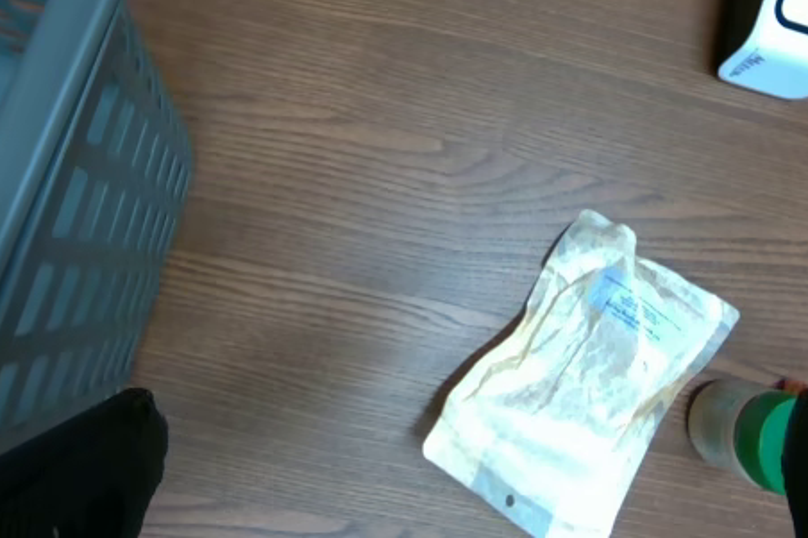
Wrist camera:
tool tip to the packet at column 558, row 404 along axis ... 24 centimetres.
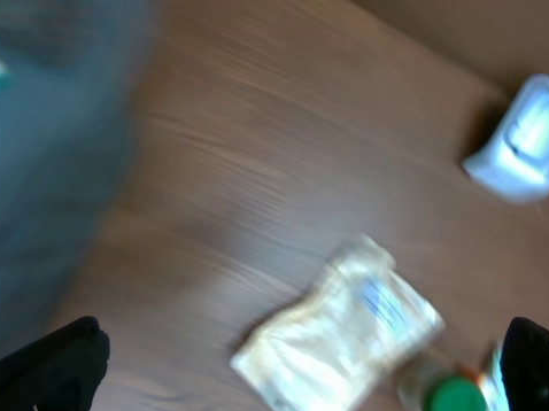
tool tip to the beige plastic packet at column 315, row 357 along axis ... 24 centimetres.
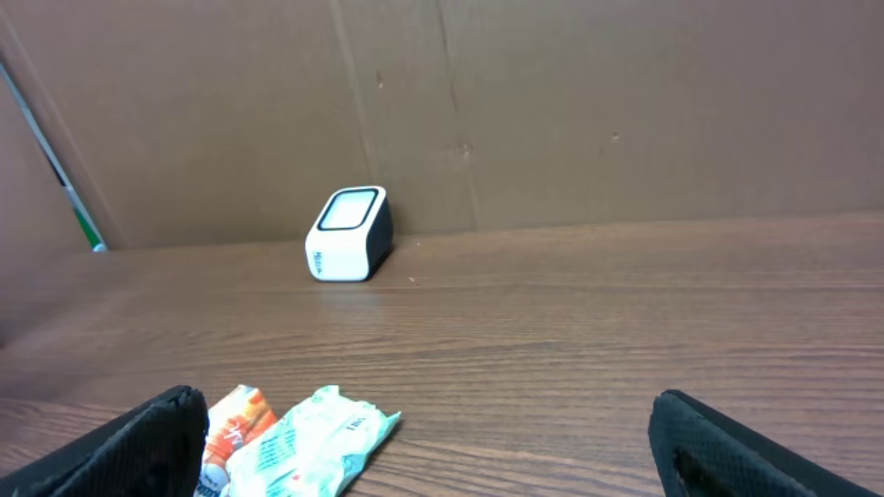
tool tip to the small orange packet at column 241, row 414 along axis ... 16 centimetres.
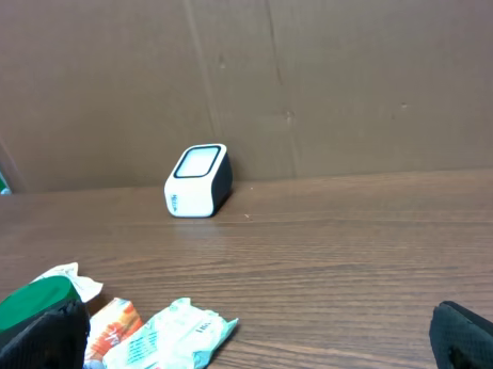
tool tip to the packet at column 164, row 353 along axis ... 14 centimetres.
